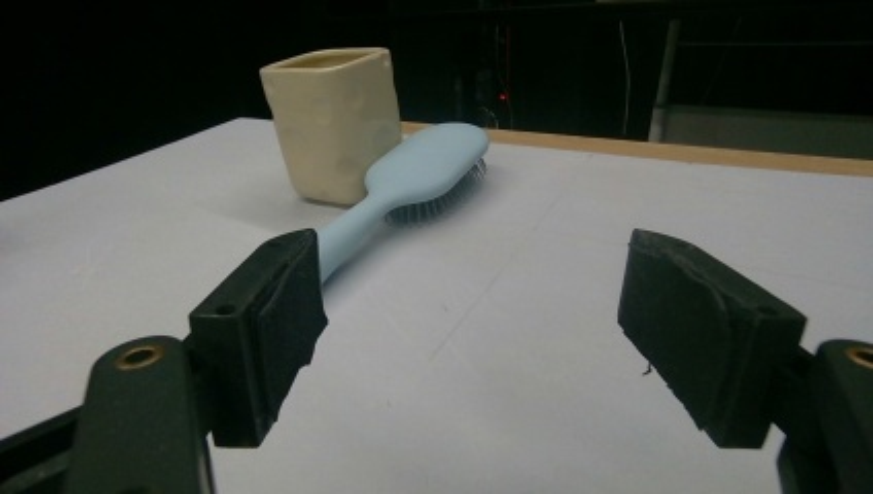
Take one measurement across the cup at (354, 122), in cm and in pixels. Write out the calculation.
Physical size ≈ 9.6 cm
Opposite edges: (279, 141), (399, 111)
Size in pixels = √((399 − 279)² + (141 − 111)²) = 124 px
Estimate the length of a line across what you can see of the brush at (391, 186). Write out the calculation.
Physical size ≈ 5.0 cm
Opposite edges: (377, 162), (411, 220)
Size in pixels = √((411 − 377)² + (220 − 162)²) = 67 px
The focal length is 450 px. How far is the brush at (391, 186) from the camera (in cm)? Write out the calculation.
Distance from the camera = focal length × physical size ÷ size in pixels = 450 × 5.0 ÷ 67 = 33.6 cm
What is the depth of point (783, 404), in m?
0.068
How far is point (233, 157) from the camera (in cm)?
50.0
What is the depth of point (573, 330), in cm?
21.7
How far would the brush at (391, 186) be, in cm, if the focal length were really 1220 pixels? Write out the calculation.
Distance from the camera = focal length × physical size ÷ size in pixels = 1220 × 5.0 ÷ 67 = 91.0 cm
